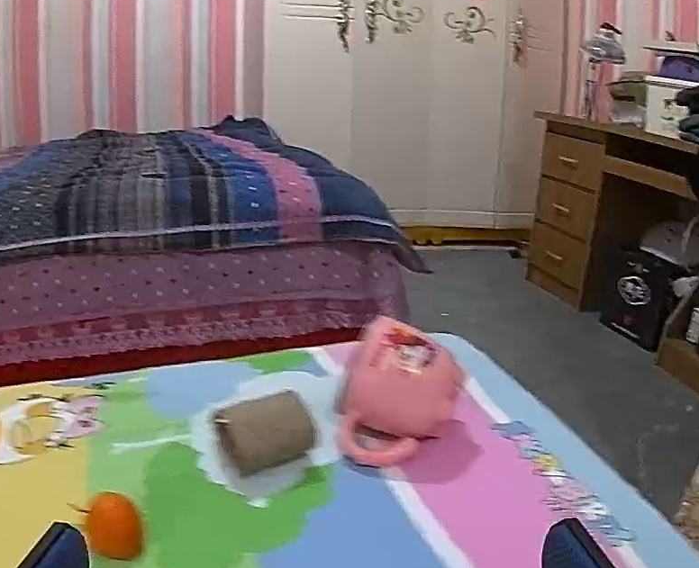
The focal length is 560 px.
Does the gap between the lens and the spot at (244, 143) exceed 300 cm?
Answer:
No.
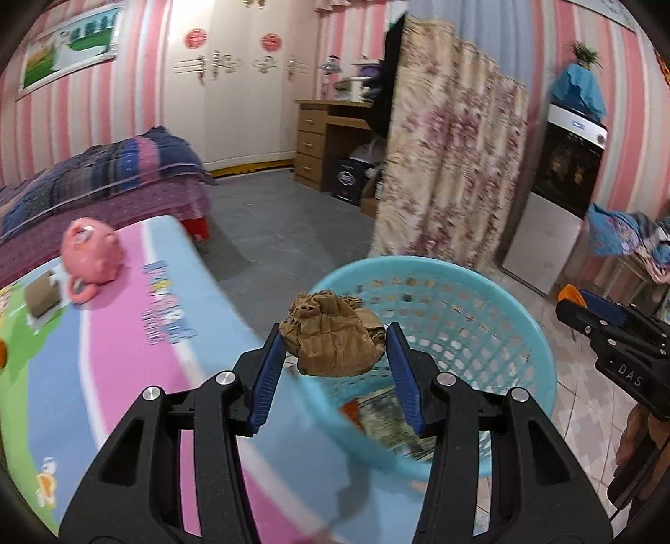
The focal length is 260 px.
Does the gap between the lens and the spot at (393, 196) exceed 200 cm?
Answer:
No.
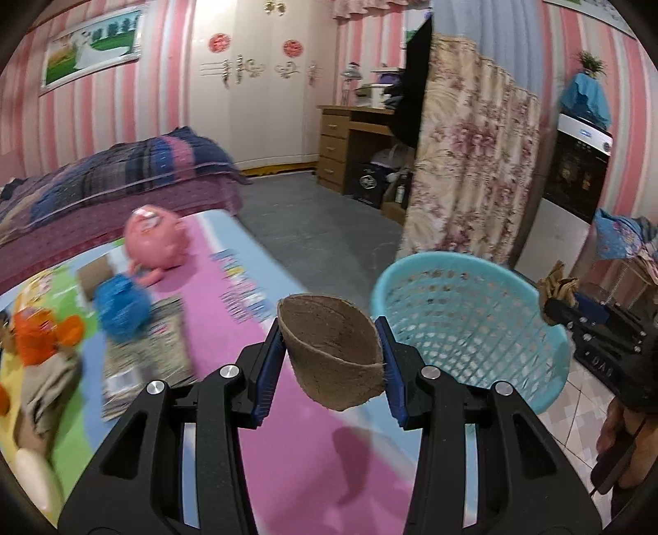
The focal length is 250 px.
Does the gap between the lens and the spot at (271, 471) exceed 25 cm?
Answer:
No.
